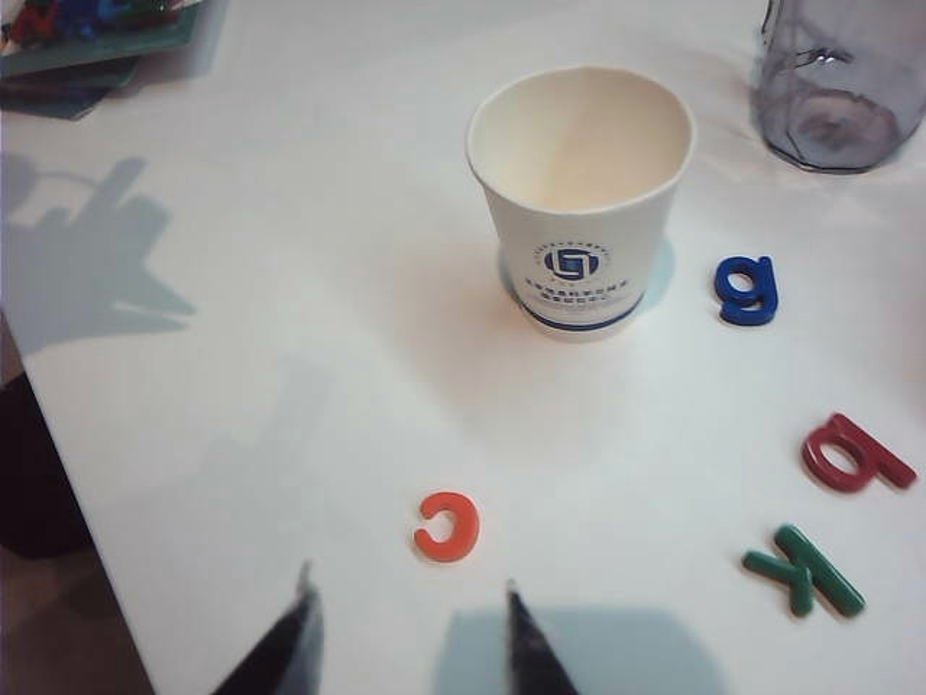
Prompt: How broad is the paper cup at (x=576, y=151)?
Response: Close to 0.067 meters.

